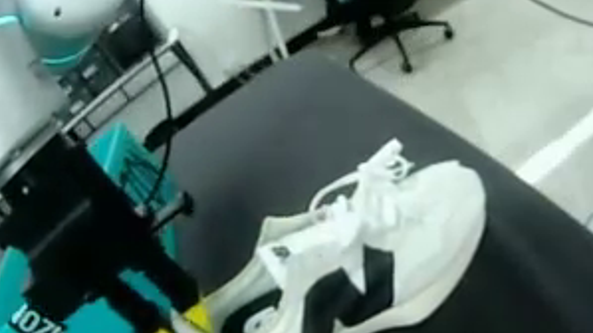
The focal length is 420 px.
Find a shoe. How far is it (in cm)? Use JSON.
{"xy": [342, 272], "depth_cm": 31.4}
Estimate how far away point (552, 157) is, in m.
1.400
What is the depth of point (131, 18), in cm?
228.2
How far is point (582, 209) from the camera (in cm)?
119.0
